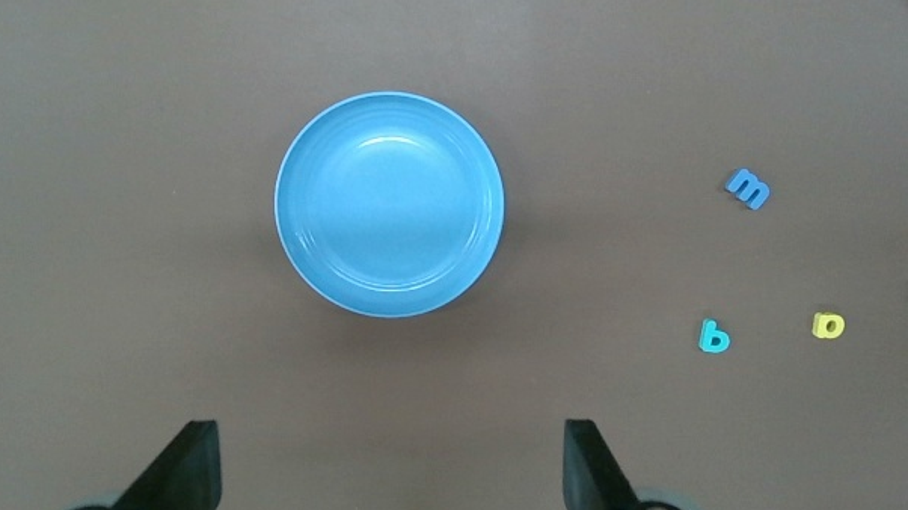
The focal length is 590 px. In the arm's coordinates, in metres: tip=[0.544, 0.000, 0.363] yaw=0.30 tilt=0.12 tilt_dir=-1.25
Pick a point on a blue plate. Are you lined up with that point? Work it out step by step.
Blue plate: pixel (391, 207)
Spot straight below the gripper: (417, 197)
Error right in the picture ≈ -0.024 m
Error up in the picture ≈ -0.008 m
Picture right, in the arm's axes = (cos(yaw), sin(yaw)) = (cos(0.30), sin(0.30)) = (0.955, 0.296)
Picture up, in the arm's axes = (-sin(yaw), cos(yaw)) = (-0.296, 0.955)
Move = error right × picture right + error up × picture up = -0.024 × (0.955, 0.296) + (-0.008) × (-0.296, 0.955) = (-0.021, -0.015) m
Goal = tip + move = (0.544, 0.000) + (-0.021, -0.015) = (0.523, -0.015) m
Distance to move = √((-0.021)² + (-0.015)²) = 0.026 m
Lined up (within 0.02 m)? 0.026 ≥ 0.02, so no
